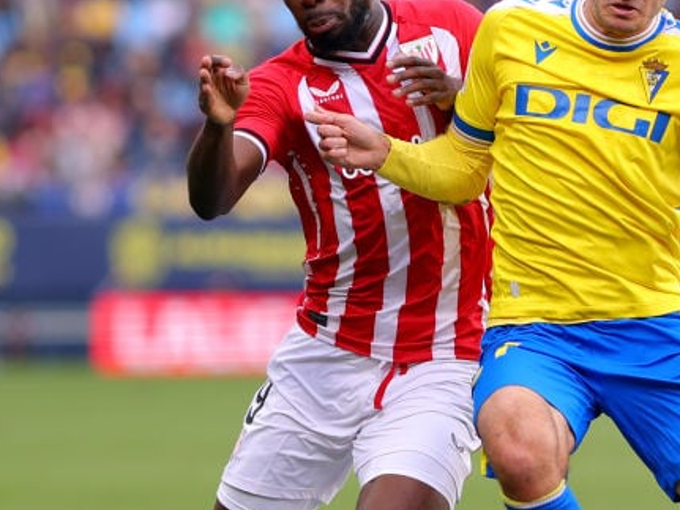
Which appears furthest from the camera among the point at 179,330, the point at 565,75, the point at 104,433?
the point at 179,330

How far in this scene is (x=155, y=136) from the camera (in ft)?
179

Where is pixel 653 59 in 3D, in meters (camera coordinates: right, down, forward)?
(0.81, -0.50, 10.69)

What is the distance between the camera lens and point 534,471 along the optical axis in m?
10.2

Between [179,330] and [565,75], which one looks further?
[179,330]

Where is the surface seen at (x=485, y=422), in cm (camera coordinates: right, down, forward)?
(36, 42, 1039)

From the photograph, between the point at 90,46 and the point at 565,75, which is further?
the point at 90,46

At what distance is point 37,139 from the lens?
55.1 m

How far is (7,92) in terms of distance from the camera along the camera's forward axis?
56428 millimetres

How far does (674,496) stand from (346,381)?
131 centimetres

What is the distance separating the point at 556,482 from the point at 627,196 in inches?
34.1

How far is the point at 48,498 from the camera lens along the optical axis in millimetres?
26866

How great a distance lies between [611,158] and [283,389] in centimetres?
146

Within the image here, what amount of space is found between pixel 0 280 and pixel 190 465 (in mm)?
21082

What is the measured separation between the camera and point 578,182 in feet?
35.1

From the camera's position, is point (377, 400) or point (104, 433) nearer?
point (377, 400)

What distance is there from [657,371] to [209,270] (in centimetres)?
4096

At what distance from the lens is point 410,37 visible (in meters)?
11.7

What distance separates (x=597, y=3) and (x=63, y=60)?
4687cm

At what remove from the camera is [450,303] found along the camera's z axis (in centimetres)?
1170

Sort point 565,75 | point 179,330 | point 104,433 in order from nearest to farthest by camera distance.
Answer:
point 565,75 < point 104,433 < point 179,330

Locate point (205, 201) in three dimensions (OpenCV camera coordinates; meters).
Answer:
(-0.35, -0.14, 10.92)

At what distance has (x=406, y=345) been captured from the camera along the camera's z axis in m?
11.6
